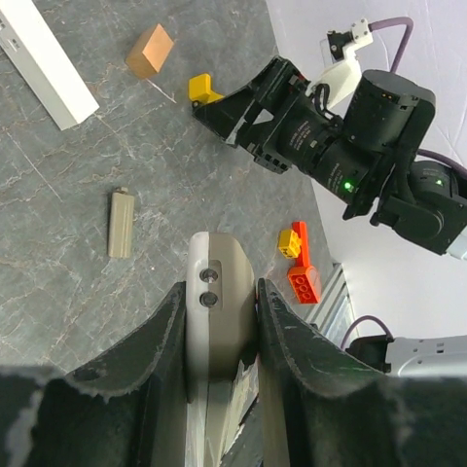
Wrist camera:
how wide would u say the brown block at (152, 48) is
Report lengths in mm. No need to be exact. Don't use digits. Thirty millimetres
Depth reading at the brown block at (152, 48)? Report lengths in mm. No need to be exact. Don't use digits. Three hundred ninety-nine millimetres
